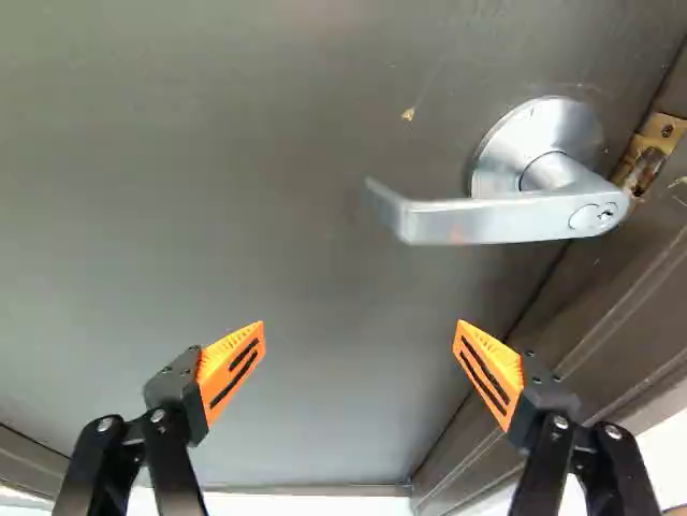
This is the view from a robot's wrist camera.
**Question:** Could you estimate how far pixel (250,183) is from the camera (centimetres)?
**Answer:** The camera is 16.6 centimetres from pixel (250,183).

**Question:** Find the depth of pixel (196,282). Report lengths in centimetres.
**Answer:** It's 21.4 centimetres away.

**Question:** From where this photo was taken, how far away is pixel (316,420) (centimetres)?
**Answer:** About 37.6 centimetres from the camera.

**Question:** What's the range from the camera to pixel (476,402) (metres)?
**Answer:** Approximately 0.348 metres.

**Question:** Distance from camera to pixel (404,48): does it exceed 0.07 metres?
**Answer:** yep

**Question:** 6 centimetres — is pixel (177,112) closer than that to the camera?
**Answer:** nope

